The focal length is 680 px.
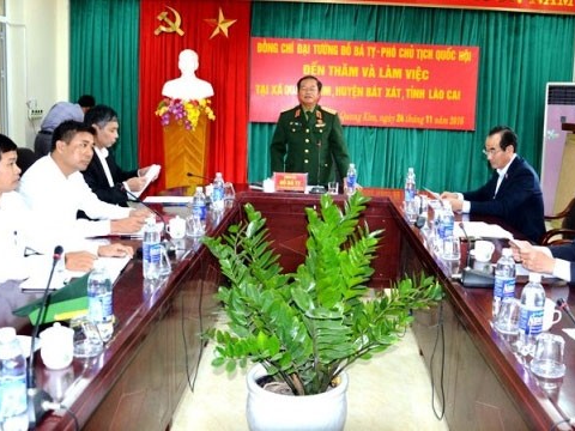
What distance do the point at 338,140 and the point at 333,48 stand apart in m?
2.02

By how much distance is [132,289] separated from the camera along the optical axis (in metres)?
2.07

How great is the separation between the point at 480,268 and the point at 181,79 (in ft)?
13.6

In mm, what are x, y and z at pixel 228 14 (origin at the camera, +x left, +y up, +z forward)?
(547, 1854, 6327)

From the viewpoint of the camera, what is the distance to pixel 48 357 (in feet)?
4.73

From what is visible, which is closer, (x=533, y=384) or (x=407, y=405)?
(x=533, y=384)

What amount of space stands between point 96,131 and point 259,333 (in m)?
2.43

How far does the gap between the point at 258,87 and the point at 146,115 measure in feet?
3.61

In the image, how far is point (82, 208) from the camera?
3182mm

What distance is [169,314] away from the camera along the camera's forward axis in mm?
2280

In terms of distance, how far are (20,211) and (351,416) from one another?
150 cm

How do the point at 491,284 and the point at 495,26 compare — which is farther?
the point at 495,26

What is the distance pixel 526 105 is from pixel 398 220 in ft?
10.9

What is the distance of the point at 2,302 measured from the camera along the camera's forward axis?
1.88 metres

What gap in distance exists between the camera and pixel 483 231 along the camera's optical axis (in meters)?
3.08

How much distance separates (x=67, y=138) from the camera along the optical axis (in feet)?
9.27

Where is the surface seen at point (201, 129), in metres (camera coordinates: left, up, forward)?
(0.76, 0.76, 6.07)

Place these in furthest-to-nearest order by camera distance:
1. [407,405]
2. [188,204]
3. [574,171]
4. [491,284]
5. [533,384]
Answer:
[574,171] → [188,204] → [407,405] → [491,284] → [533,384]

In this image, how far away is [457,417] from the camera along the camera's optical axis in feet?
7.56

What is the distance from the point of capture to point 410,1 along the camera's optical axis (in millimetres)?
6019

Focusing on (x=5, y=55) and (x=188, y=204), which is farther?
(x=5, y=55)

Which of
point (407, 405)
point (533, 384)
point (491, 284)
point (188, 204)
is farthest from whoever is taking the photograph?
point (188, 204)

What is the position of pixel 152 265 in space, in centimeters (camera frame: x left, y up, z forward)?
(43, -16, 222)
